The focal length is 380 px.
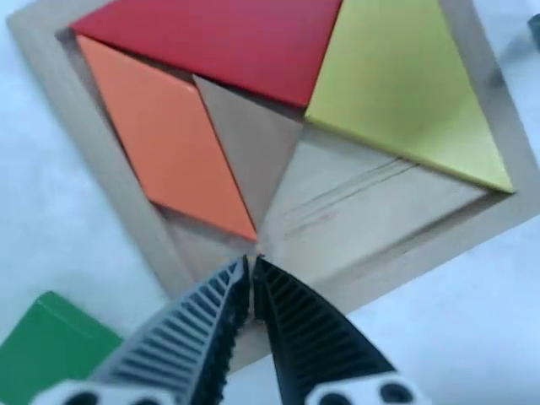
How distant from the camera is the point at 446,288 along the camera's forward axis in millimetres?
130

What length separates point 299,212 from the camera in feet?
0.40

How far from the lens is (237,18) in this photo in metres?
0.11

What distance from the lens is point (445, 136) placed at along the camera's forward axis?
0.12 meters

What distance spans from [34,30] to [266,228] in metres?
0.09

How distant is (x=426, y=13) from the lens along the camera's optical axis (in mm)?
111

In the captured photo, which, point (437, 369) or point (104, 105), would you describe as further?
point (437, 369)

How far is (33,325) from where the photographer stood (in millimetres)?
114

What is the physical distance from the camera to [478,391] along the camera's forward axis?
13.5 cm

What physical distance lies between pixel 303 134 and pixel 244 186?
2.5 cm

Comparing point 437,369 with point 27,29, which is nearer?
point 27,29

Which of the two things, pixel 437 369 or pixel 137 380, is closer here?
pixel 137 380

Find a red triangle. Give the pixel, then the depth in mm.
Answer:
[210,37], 108 mm

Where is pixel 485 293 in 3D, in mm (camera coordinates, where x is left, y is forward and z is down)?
(-74, 131, 30)

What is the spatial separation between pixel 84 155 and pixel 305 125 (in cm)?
6.8

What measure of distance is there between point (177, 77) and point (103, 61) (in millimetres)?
21

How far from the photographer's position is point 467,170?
0.390 feet

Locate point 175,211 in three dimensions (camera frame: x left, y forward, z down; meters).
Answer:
(0.029, 0.118, 0.002)
